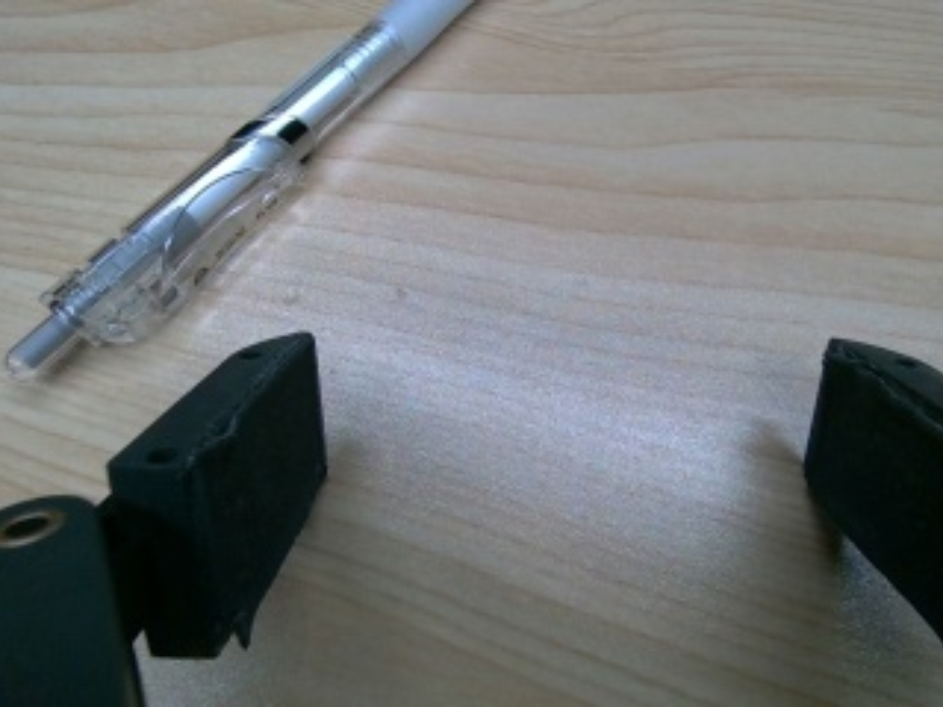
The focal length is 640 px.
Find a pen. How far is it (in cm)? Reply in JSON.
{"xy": [110, 301], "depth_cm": 10.8}
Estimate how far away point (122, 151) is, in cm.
13.3
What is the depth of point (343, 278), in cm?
11.9
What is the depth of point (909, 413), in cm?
7.0
